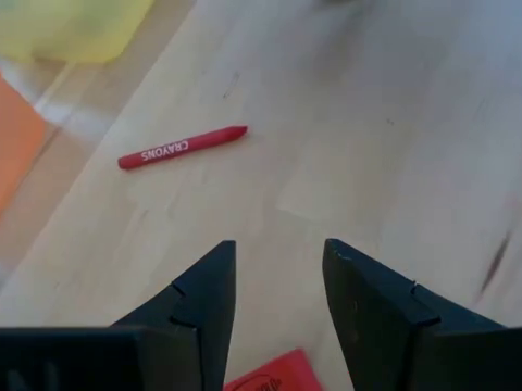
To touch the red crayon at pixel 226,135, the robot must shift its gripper 2.2cm to the left, 1.9cm up and 11.7cm forward.
